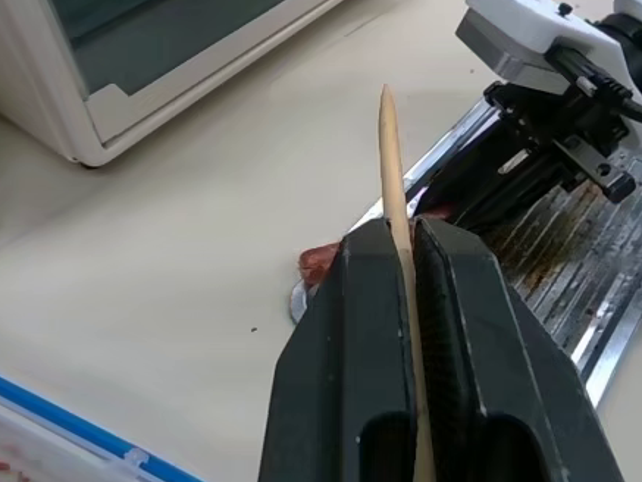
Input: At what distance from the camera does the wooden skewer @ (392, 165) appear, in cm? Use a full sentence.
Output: The camera is separated from the wooden skewer @ (392, 165) by 12.1 cm.
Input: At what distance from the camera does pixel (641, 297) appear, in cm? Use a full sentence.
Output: The camera is separated from pixel (641, 297) by 26.4 cm.
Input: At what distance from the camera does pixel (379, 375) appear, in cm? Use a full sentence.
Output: The camera is separated from pixel (379, 375) by 6.2 cm.
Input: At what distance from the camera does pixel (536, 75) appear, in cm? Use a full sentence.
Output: The camera is separated from pixel (536, 75) by 23.7 cm.
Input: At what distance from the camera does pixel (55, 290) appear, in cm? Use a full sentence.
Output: The camera is separated from pixel (55, 290) by 31.0 cm.
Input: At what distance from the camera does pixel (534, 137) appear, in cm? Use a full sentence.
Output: The camera is separated from pixel (534, 137) by 26.3 cm.
